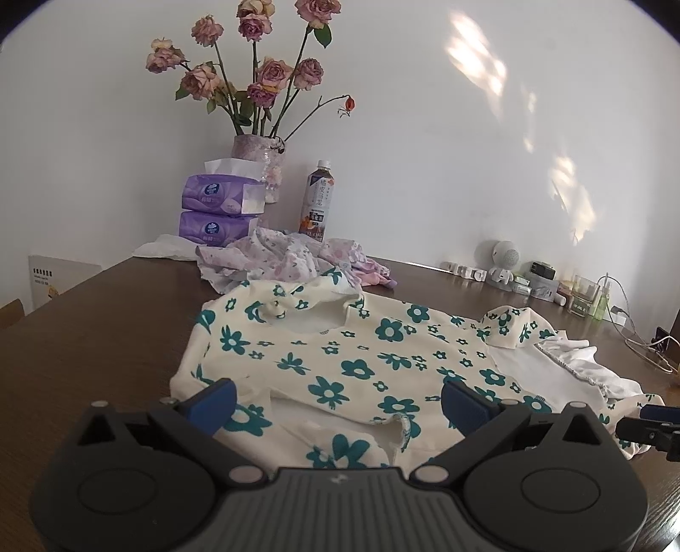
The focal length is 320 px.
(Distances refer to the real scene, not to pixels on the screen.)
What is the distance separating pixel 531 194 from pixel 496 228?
16.4 centimetres

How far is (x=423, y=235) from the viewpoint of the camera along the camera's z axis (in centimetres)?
79.6

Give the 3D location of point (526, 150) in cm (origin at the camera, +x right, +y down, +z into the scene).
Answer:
(53.7, -45.4, 71.4)

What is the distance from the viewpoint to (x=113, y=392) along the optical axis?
17.1cm

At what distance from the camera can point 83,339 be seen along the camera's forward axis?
0.689 ft

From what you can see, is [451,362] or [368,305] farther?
[368,305]

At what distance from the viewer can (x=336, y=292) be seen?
1.115 feet

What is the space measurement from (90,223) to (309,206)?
686 millimetres

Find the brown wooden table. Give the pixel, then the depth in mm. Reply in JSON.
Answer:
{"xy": [106, 330], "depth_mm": 233}

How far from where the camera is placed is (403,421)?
0.178 metres

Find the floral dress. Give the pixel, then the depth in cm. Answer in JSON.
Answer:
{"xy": [340, 365], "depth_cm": 26.8}

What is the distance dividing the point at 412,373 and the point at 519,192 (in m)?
0.766

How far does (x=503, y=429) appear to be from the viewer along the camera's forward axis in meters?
0.075

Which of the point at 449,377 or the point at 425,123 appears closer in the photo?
the point at 449,377

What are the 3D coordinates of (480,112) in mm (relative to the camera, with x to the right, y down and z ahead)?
(377, -530, 675)

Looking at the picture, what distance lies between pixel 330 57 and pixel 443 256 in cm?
61.4

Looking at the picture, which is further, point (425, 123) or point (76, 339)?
point (425, 123)

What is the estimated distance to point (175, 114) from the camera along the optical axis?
2.076ft

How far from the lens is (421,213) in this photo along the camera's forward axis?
77.4cm
